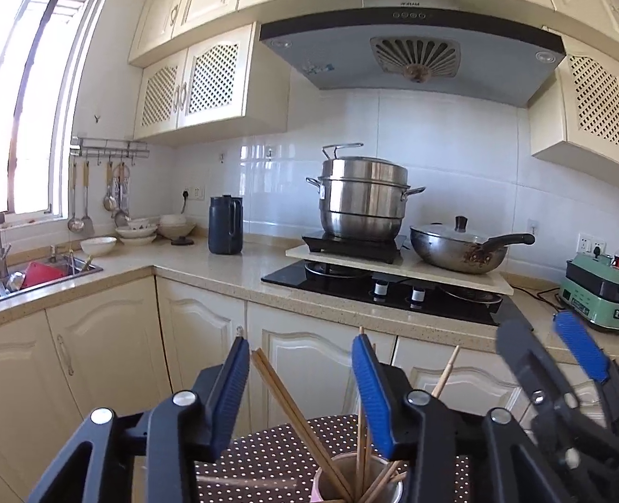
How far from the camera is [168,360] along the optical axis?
98.7cm

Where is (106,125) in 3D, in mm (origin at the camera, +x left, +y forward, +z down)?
(1004, 1077, -660)

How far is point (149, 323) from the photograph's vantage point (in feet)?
2.960

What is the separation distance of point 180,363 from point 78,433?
3.579 ft

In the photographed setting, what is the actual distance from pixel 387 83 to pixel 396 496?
126.3 cm

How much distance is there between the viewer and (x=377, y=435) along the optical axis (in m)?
0.071

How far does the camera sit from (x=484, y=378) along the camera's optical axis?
544 millimetres

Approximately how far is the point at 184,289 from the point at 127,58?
1323 mm

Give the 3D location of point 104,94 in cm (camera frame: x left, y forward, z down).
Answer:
(101.5, 101.2, -81.8)

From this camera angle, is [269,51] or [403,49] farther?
[269,51]

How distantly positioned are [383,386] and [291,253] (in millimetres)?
763

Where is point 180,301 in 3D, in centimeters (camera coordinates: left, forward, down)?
(43.2, 88.6, 16.5)

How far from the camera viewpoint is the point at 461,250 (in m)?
0.674

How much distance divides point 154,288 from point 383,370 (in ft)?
3.309

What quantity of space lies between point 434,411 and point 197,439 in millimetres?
65

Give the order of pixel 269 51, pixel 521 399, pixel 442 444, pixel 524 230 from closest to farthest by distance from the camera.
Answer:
pixel 442 444, pixel 521 399, pixel 524 230, pixel 269 51

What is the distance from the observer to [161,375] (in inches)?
38.17

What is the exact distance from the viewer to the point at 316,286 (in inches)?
31.39

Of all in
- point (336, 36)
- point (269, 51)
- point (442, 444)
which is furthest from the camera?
point (269, 51)

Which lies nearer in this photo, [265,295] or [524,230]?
[265,295]

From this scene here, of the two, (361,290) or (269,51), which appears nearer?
(361,290)

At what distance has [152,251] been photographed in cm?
110.9

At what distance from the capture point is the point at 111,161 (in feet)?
3.784
